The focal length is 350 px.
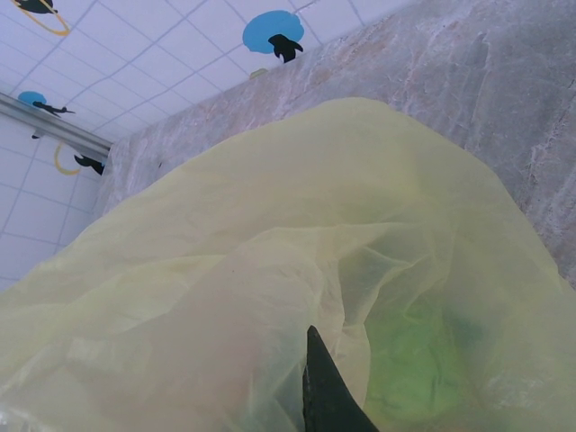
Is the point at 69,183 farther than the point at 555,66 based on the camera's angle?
Yes

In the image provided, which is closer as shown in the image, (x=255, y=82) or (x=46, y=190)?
(x=255, y=82)

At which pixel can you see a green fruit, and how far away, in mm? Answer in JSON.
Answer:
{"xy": [418, 360], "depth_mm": 205}

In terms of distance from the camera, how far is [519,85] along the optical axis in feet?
0.846

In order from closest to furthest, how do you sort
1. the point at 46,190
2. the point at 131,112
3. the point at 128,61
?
1. the point at 128,61
2. the point at 131,112
3. the point at 46,190

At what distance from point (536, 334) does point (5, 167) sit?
87.9 cm

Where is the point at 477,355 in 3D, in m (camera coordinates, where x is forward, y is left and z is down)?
(0.203, -0.108, 0.081)

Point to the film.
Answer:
(270, 252)

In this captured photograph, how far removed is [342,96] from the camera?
1.222 feet

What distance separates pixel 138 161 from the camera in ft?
2.193

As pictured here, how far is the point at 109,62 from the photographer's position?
21.61 inches

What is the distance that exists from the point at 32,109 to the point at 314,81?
637mm

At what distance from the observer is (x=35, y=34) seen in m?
0.511

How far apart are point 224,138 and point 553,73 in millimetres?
374

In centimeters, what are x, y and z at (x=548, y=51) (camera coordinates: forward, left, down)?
(25.2, -18.6, -11.9)

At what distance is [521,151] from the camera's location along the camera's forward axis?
0.243 meters

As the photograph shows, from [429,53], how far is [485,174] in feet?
0.452

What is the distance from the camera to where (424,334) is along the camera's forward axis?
0.211m

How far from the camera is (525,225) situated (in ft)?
0.742
